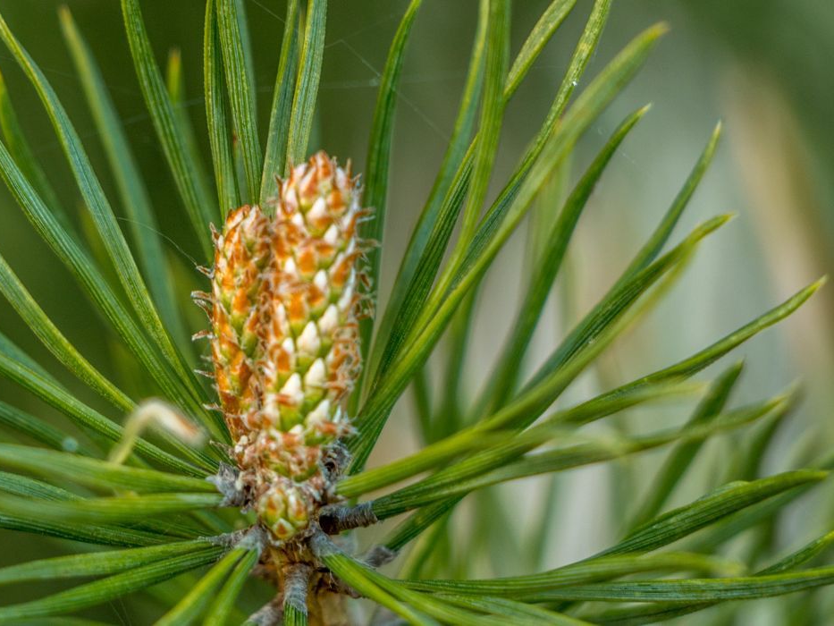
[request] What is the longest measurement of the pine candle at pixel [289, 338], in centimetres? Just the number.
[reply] 4
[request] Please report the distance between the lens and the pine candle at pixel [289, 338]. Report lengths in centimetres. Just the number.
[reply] 13
